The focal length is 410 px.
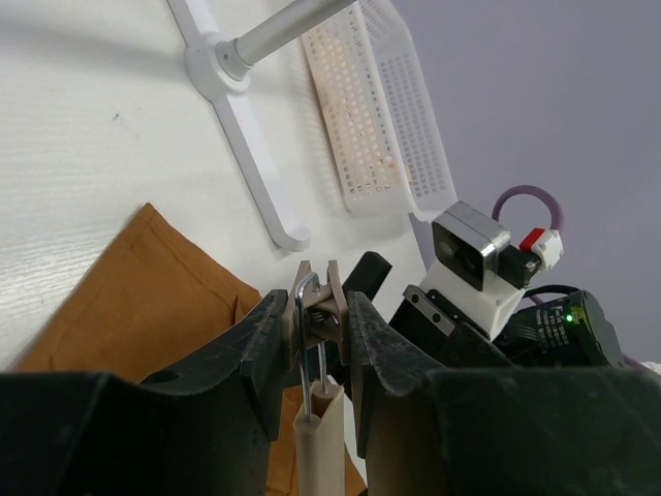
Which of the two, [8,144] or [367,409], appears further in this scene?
[8,144]

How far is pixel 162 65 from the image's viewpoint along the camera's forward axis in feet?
1.084

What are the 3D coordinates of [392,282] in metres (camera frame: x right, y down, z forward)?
(0.095, 0.046, 0.646)

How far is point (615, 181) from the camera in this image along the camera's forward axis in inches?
26.26

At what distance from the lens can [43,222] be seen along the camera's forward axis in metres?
0.226

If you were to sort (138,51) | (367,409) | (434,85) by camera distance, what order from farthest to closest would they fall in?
(434,85) → (138,51) → (367,409)

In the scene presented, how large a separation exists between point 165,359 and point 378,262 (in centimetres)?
15.7

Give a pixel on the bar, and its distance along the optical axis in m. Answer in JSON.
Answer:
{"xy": [320, 444], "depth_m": 0.145}

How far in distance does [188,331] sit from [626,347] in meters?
0.760

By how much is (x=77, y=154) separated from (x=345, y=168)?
1.138 feet

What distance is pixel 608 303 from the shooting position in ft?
2.322

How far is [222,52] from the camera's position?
0.348m

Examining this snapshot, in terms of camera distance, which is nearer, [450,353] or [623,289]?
[450,353]

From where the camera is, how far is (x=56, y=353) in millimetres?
214

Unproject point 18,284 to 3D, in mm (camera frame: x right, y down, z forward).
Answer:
(-165, 16, 209)

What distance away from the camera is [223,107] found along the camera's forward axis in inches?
14.50

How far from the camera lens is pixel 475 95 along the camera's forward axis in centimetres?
73.5

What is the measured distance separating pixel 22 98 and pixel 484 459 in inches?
11.70
